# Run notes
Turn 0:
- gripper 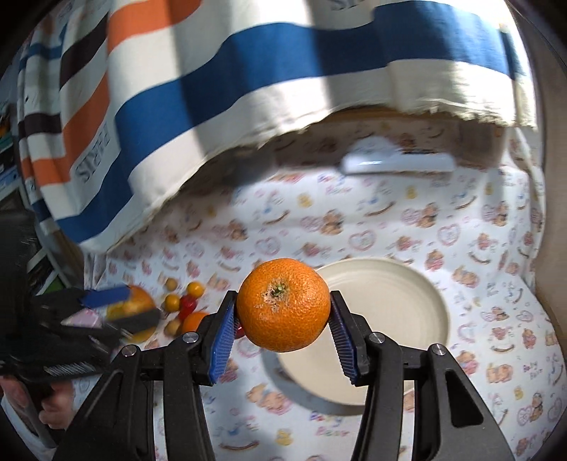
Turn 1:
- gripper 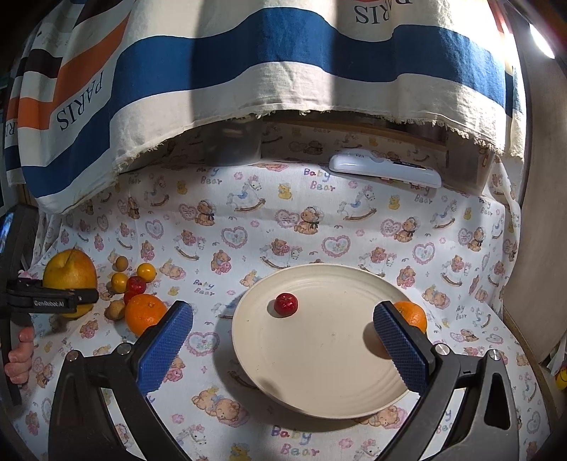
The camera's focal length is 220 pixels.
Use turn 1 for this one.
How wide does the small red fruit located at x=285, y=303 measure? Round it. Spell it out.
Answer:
three centimetres
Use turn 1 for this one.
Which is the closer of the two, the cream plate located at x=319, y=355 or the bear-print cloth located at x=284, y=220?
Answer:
the cream plate
